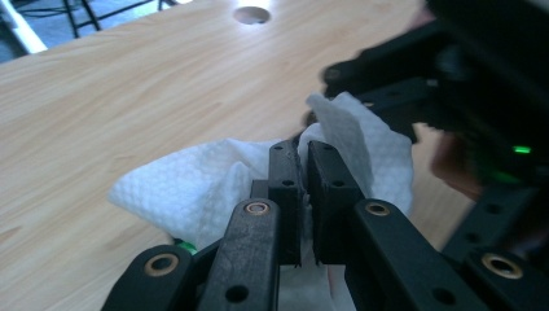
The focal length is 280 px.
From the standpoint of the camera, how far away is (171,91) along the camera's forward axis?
27.7 centimetres

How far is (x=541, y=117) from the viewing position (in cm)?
7.9

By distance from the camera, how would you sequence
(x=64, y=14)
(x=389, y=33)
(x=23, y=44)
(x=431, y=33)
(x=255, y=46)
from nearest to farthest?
(x=431, y=33) < (x=255, y=46) < (x=389, y=33) < (x=23, y=44) < (x=64, y=14)

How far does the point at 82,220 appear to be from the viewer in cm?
19.3

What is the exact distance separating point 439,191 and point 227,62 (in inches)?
9.55

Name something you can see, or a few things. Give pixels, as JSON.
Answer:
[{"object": "textured white wipe", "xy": [194, 188]}]

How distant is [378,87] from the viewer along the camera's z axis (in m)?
0.123

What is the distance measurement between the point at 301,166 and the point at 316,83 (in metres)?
0.214

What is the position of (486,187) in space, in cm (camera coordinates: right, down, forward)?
(6.5, 1.0, 8.6)

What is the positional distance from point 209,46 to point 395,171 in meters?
0.295

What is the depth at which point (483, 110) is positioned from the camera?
3.49 inches

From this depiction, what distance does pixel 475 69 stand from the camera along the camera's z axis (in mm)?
91

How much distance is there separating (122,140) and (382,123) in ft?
0.716

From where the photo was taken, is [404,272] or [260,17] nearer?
[404,272]

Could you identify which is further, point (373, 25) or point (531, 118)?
point (373, 25)

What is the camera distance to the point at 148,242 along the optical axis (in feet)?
0.615

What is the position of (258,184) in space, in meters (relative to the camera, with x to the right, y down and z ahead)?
(-0.005, 0.009, 0.093)

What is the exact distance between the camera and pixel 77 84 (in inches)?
10.79
